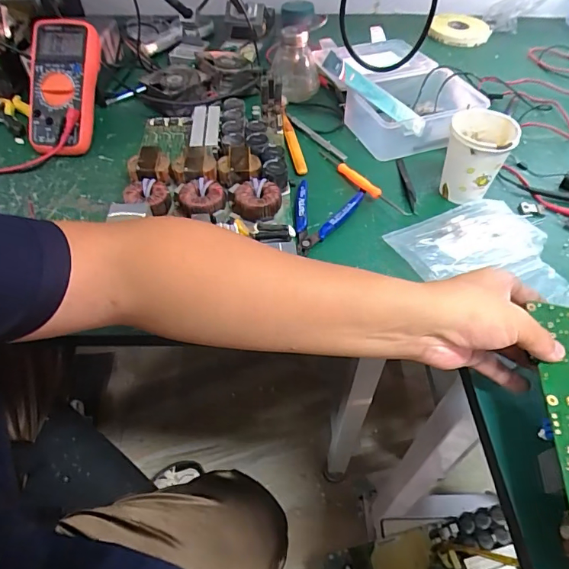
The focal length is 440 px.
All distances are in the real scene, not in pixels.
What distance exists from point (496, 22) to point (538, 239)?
0.625m

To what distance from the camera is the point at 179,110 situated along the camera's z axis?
638 mm

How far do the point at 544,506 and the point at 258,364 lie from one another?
97.5cm

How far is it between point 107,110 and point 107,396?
77.4 centimetres

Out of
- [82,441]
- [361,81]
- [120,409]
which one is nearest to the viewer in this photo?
[361,81]

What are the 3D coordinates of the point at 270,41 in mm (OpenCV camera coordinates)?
(-24, -419, 763)

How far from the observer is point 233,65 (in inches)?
26.09

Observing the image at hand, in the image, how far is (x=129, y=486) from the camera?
2.169 feet

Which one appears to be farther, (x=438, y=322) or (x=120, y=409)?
(x=120, y=409)

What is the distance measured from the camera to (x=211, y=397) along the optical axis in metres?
1.165

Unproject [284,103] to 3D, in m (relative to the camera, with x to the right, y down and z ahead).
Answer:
(0.001, -0.274, 0.670)

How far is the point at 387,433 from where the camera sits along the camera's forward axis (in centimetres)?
114.9

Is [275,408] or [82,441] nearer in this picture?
[82,441]

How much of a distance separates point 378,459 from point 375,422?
0.090 meters

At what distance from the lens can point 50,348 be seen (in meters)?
0.713

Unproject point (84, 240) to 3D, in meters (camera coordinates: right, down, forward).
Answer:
(-0.139, -0.030, 0.307)

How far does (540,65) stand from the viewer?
2.634 ft

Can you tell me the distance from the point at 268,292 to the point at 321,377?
3.294 feet

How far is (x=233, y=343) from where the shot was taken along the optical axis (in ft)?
1.105

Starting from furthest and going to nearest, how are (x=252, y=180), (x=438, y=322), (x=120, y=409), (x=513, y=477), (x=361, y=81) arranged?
(x=120, y=409), (x=361, y=81), (x=252, y=180), (x=513, y=477), (x=438, y=322)

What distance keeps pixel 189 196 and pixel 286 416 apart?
79.8cm

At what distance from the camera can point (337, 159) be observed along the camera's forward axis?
595 mm

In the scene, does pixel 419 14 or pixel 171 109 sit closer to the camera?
pixel 171 109
